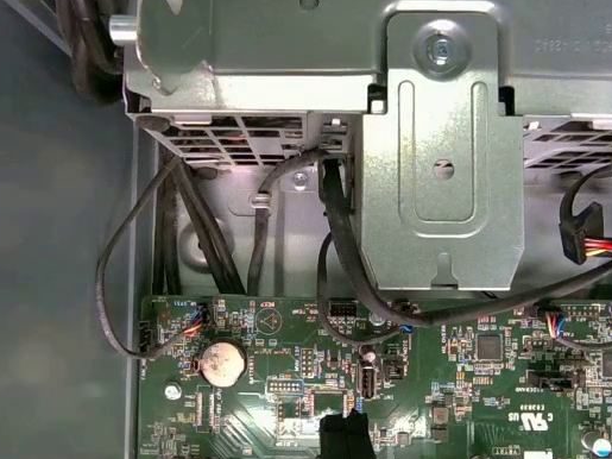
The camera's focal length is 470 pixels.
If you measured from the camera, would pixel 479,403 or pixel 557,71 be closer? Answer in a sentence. Pixel 557,71 is in front.
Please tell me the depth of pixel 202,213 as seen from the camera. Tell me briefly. 227 millimeters.
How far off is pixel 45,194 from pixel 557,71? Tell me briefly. roughly 162 millimeters
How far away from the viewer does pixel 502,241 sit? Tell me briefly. 139 millimeters.
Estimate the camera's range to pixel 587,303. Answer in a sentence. Pixel 587,303 sits about 219 millimeters away.
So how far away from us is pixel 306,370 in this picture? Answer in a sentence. Pixel 306,370 sits about 217 millimeters away.
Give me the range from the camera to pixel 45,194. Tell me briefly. Roughly 145 millimeters.
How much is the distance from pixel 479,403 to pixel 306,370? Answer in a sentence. That's roughly 81 millimeters.
